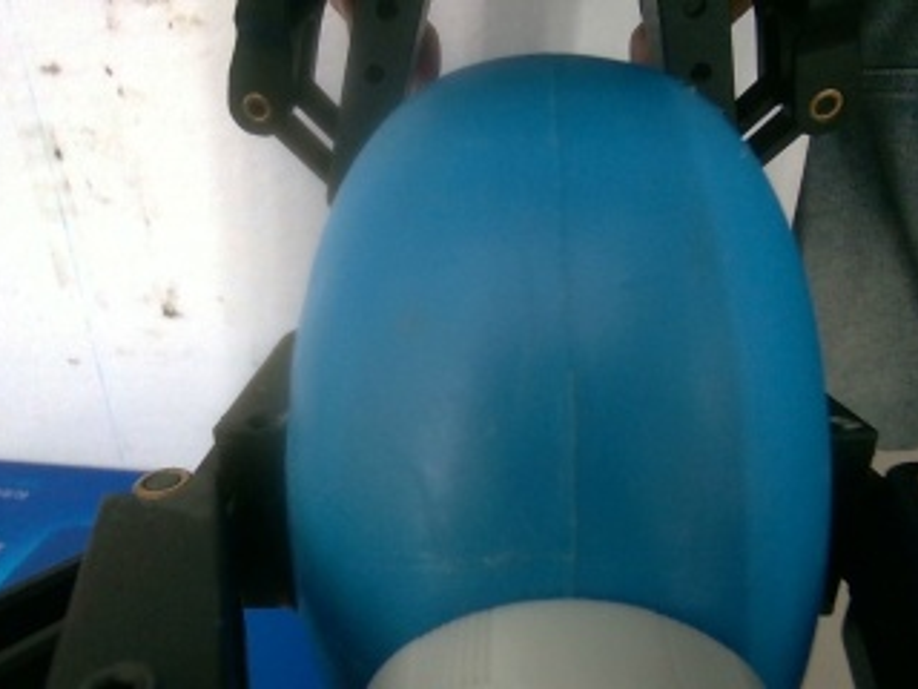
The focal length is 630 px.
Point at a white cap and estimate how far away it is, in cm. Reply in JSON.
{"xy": [563, 650], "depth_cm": 5.4}
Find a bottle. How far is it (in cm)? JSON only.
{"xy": [555, 357], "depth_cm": 6.3}
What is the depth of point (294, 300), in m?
0.27
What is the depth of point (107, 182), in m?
0.25
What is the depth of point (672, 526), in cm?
6.1
